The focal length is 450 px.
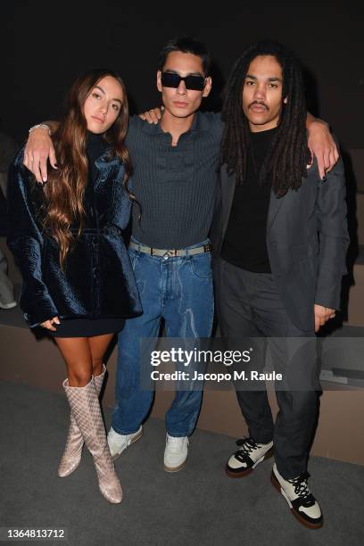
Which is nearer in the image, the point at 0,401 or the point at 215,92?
the point at 0,401

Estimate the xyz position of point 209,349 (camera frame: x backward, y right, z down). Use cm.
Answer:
(-202, 12, 34)

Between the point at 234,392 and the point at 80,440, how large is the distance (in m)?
0.72

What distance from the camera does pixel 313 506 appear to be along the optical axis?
69.2 inches

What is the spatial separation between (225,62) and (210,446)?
270 cm

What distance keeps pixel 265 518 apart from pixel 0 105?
4.26 m

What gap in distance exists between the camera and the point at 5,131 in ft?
14.6

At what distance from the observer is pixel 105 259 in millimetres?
1663

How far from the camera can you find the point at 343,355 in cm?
224

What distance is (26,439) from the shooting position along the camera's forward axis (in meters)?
2.23

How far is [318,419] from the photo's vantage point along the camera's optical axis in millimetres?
2029

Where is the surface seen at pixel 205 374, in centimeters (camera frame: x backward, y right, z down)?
(-219, 11, 49)

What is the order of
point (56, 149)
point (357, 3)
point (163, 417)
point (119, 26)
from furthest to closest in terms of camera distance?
point (119, 26)
point (357, 3)
point (163, 417)
point (56, 149)

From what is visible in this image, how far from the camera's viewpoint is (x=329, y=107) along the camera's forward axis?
10.4 feet

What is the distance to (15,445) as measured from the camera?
219 centimetres

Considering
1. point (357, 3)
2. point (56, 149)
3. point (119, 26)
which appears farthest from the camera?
point (119, 26)

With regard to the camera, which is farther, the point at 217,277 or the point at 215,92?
the point at 215,92

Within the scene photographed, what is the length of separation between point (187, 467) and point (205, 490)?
159 millimetres

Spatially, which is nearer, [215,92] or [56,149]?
[56,149]

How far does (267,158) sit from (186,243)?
44cm

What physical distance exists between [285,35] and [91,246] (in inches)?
95.4

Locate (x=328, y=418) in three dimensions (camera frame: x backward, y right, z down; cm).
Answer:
(-201, 65, 64)

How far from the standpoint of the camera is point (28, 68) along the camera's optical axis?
425 cm
